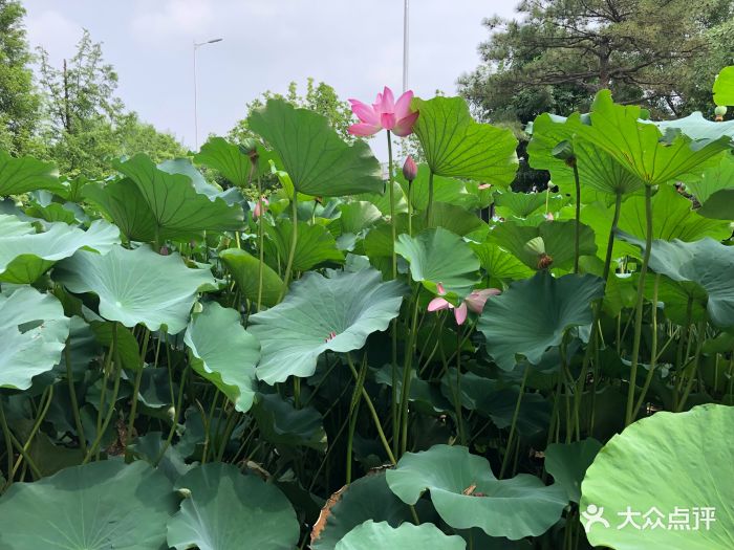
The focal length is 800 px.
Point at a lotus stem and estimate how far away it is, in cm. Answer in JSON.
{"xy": [597, 319], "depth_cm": 222.6}
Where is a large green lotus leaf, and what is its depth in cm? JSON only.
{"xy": [486, 496], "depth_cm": 203.0}
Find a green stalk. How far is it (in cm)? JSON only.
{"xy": [393, 322], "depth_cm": 232.5}
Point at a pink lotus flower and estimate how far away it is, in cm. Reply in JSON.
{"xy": [466, 305], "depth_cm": 238.8}
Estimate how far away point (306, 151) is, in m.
2.38
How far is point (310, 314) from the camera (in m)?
2.34
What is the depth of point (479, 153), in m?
2.42
